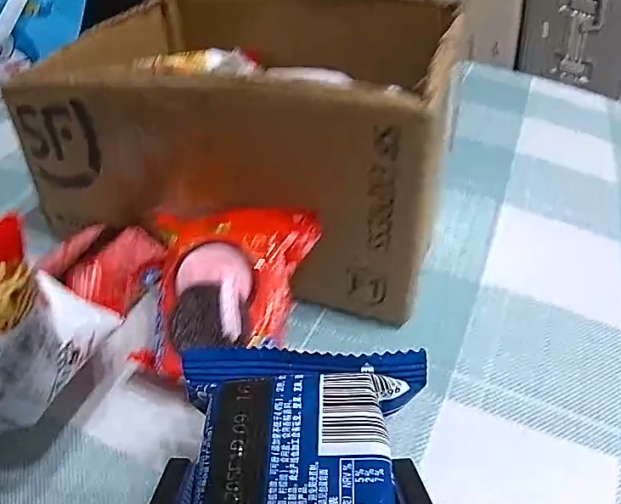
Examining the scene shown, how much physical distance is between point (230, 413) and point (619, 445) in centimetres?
15.9

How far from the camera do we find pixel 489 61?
1.65 m

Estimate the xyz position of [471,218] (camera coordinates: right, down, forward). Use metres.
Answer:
(0.091, -0.021, 0.289)

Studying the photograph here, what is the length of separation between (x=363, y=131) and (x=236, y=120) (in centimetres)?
4.7

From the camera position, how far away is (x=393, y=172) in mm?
175

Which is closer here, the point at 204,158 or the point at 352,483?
the point at 352,483

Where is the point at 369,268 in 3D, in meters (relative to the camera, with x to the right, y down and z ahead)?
(0.024, 0.006, 0.206)

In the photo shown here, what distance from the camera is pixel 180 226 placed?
7.92 inches

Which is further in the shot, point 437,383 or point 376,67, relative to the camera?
point 376,67

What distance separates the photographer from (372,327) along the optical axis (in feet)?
0.74

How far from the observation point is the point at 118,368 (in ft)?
0.68

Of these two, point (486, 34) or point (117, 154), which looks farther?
point (486, 34)

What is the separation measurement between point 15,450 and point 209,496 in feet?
0.43

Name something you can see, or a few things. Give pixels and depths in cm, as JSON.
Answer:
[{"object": "blue gift bag", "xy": [11, 31], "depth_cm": 55.6}, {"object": "blue biscuit packet", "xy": [308, 464], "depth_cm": 10.2}]

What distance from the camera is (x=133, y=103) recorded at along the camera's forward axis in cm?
19.4

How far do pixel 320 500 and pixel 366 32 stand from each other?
28.4cm

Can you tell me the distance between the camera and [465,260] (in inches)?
10.22

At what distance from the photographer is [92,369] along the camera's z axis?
0.21 metres
